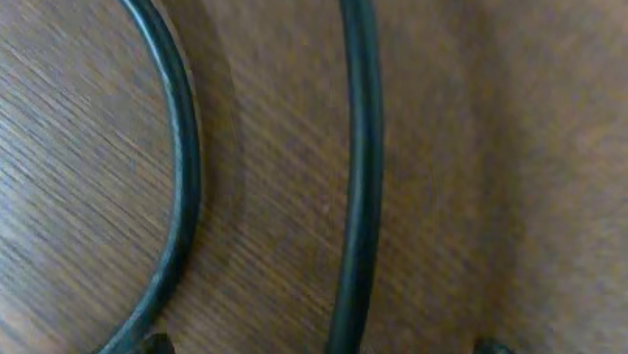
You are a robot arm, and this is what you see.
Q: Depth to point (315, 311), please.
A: I'd say 115 mm.
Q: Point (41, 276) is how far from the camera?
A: Depth: 120 mm.
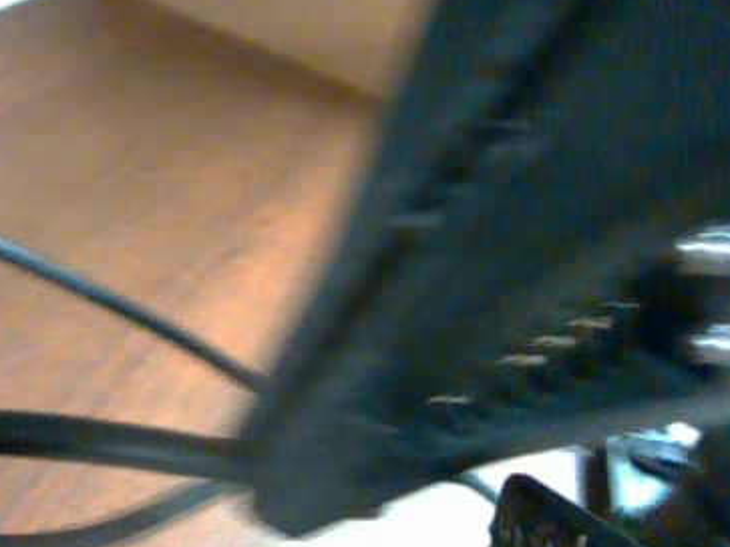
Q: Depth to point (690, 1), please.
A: I'd say 59 mm.
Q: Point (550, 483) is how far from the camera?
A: Depth: 496 mm.
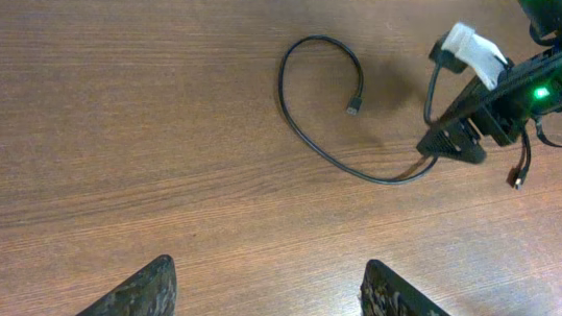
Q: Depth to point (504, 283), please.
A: I'd say 458 mm.
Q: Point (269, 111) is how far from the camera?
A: Depth: 429 mm.
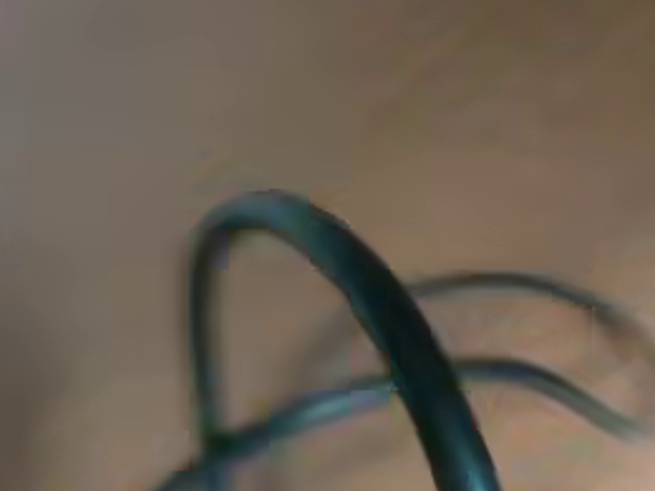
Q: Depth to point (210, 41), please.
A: I'd say 414 mm.
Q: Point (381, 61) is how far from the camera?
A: Depth: 389 mm.
